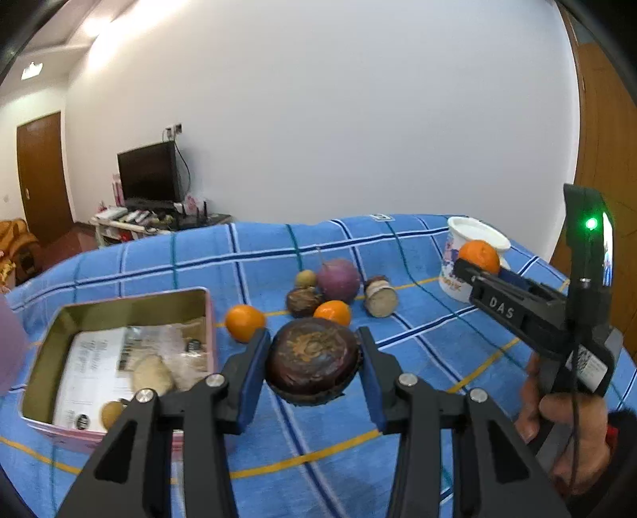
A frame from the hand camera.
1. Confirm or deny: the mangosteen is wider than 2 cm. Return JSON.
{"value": true}
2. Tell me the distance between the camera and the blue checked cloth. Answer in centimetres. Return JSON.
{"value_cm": 23.5}
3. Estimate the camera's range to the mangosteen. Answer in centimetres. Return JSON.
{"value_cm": 9.4}
